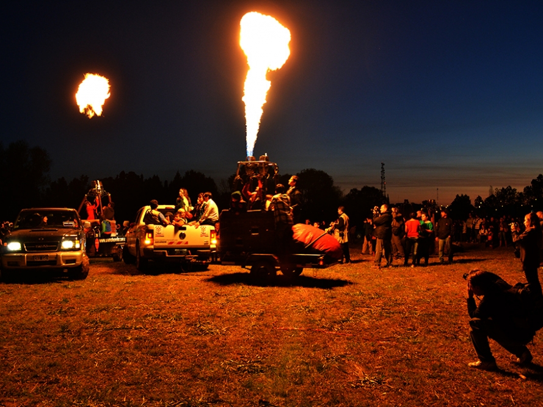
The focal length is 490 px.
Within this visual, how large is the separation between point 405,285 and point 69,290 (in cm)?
844

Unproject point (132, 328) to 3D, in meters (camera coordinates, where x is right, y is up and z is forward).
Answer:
(-2.29, -2.07, 8.05)

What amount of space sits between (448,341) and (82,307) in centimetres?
699

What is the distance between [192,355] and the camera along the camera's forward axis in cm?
656

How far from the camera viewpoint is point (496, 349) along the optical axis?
6623 mm

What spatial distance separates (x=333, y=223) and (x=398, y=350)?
1180 centimetres

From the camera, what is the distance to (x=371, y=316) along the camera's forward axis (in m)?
8.87

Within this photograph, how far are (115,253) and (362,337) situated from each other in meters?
14.8

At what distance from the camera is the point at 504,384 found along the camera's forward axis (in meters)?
5.35

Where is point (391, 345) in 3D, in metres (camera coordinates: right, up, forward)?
(1.73, -2.05, 6.98)

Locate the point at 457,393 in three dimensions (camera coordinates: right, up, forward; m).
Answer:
(1.97, -2.01, 5.14)

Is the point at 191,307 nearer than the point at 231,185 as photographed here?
Yes

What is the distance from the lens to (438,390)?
17.1 ft

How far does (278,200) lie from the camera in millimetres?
12350

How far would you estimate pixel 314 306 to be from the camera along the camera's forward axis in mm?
9868

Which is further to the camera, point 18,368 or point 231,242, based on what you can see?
point 231,242

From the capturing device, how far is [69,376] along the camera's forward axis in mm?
5699

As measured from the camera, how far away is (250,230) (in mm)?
12810

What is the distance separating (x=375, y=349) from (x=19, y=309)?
714 cm

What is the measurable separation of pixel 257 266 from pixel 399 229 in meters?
6.75

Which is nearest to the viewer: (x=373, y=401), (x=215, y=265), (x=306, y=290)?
(x=373, y=401)

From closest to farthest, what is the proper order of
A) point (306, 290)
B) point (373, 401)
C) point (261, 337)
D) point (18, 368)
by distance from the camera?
point (373, 401), point (18, 368), point (261, 337), point (306, 290)

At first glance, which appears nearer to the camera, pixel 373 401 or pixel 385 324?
pixel 373 401
